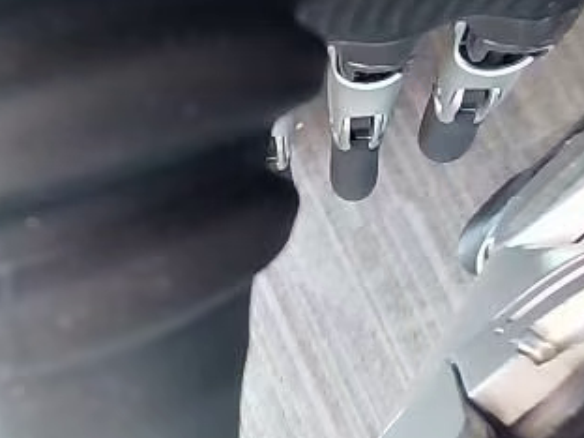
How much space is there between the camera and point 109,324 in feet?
0.18

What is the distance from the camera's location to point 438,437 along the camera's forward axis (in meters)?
0.11

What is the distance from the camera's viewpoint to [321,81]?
0.08 meters

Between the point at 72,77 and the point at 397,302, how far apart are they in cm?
60.0

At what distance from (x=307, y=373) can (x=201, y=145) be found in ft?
2.07

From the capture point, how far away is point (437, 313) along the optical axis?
2.016 ft

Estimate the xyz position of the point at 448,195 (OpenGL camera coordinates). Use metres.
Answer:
(0.152, 0.022, -0.603)

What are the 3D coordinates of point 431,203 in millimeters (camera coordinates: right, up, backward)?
(137, 15, -609)

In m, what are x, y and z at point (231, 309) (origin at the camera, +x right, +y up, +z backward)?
(-0.008, -0.011, -0.071)

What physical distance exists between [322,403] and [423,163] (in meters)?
0.29

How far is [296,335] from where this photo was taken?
2.174 feet

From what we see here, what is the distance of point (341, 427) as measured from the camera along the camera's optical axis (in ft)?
2.15

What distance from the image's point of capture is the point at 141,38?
5.4 centimetres

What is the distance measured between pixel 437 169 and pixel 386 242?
0.09m

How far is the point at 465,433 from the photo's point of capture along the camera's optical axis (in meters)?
0.11

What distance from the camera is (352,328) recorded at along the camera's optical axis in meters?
0.64
